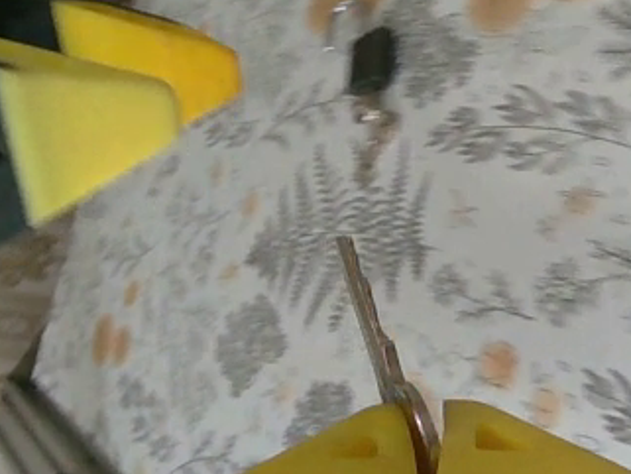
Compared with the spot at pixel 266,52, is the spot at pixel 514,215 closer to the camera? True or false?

True.

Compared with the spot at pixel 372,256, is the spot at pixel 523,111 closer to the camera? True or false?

True.

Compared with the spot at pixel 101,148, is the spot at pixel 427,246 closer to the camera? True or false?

False.

